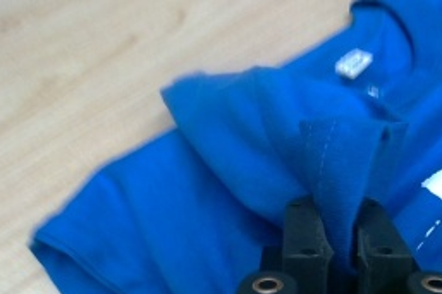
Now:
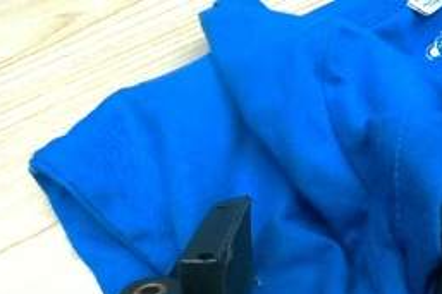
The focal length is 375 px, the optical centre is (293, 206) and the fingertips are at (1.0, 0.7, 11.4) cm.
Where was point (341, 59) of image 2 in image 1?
[275, 90]
